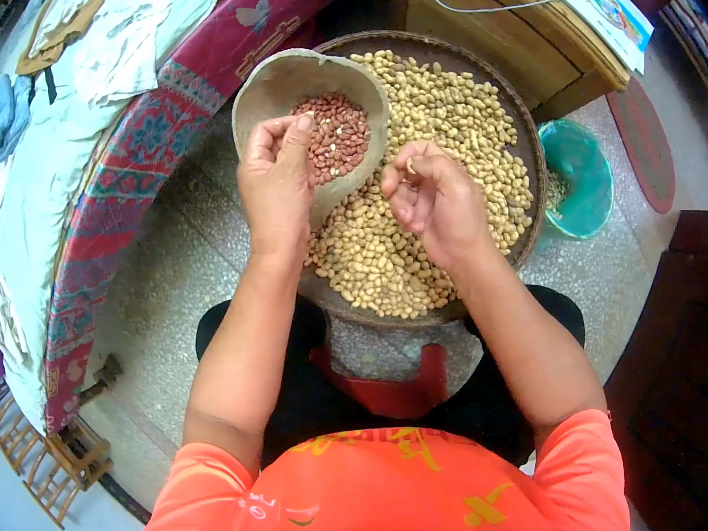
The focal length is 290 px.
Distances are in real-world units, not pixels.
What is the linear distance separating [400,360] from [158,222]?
0.84 metres

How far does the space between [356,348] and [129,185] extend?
665 millimetres

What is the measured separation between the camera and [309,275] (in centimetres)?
46.2

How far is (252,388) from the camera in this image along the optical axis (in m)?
0.25

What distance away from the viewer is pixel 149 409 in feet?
2.70

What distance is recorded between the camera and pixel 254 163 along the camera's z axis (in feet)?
0.77

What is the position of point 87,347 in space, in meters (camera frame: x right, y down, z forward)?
(-0.688, 0.210, 0.492)

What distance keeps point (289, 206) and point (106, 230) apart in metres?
0.42

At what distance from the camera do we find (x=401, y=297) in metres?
0.44

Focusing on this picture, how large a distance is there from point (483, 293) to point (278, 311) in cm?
19.0

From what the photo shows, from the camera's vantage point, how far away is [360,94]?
379 mm

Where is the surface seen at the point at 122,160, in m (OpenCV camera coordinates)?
(-0.351, -0.164, 0.319)

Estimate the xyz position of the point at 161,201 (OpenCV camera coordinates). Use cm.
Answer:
(-60.5, -20.7, 75.6)

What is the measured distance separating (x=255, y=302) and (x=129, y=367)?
996mm

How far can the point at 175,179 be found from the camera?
0.75m

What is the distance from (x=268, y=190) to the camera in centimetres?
23.1

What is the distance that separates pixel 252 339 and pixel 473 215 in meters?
0.22

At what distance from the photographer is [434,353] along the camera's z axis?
2.343 feet
